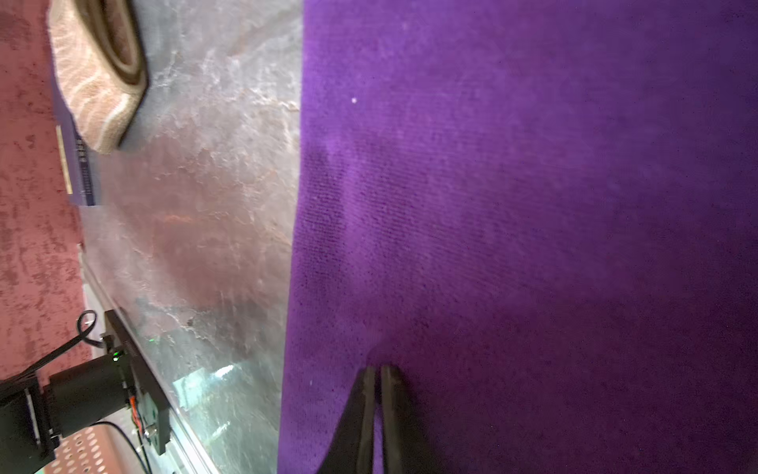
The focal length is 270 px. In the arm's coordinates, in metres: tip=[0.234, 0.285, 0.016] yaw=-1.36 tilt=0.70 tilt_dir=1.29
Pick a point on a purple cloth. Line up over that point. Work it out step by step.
Purple cloth: pixel (525, 249)
Going straight down, the gripper lands at: (376, 384)
Error right in the image ≈ 0.041 m
Error up in the image ≈ 0.050 m
Image right, in the arm's axes = (cos(yaw), sin(yaw)) = (cos(-1.36), sin(-1.36)) = (0.209, -0.978)
Image up, in the arm's axes = (-sin(yaw), cos(yaw)) = (0.978, 0.209)
Move = error right * image right + error up * image up = 0.041 * (0.209, -0.978) + 0.050 * (0.978, 0.209) = (0.057, -0.030) m
New position = tip + move = (0.234, 0.285) + (0.057, -0.030) = (0.291, 0.255) m
Distance to move = sqrt(0.057^2 + (-0.030)^2) = 0.064 m
Lined up already (within 0.02 m)? 0.064 >= 0.02, so no
